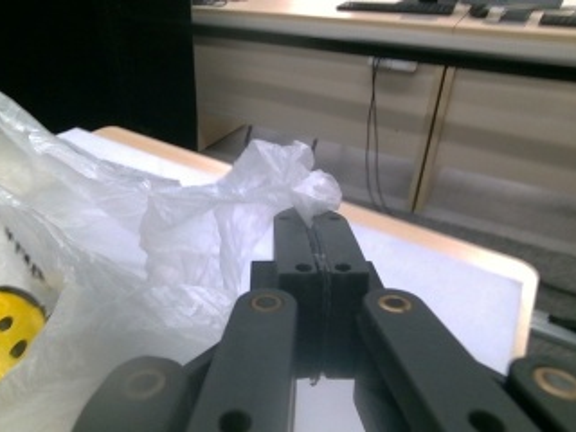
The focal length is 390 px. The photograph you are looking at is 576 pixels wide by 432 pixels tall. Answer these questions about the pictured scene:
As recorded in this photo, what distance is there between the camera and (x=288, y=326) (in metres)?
0.065

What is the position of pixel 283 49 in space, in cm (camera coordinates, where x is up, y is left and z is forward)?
(70.0, 2.1, 164.2)

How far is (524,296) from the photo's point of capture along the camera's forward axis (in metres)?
0.404

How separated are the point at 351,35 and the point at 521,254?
100.4cm

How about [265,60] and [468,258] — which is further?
[265,60]

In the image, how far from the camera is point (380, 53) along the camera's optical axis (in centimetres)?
110.0

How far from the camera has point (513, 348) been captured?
1.140 feet

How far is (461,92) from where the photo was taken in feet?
4.523

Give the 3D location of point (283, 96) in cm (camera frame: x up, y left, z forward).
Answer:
(53.7, 2.2, 175.3)

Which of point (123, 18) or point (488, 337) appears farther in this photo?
point (123, 18)

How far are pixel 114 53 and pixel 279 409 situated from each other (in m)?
1.370

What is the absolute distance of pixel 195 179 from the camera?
1.935 feet

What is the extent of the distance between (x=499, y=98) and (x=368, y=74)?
46.0 centimetres

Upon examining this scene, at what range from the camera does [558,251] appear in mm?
1484

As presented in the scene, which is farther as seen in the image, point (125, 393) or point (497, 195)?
point (497, 195)

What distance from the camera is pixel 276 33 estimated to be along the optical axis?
4.180ft

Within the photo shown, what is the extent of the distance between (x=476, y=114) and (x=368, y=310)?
151.6 cm
